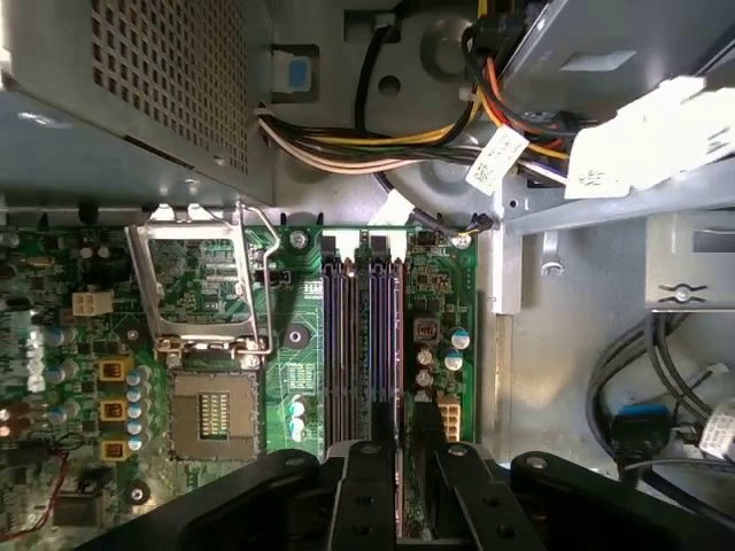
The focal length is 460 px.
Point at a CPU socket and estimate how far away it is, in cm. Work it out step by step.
Location: (213, 406)
Endpoints: (171, 417), (257, 417)
Apparent size = 257 - 171 = 86 px
Actual size ~ 4.0 cm
Distance from the camera = focal length * actual size / apparent size = 460 * 4.0 / 86 = 21.4 cm
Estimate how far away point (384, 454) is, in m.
0.114
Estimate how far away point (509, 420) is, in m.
0.221
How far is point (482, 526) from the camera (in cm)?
7.4
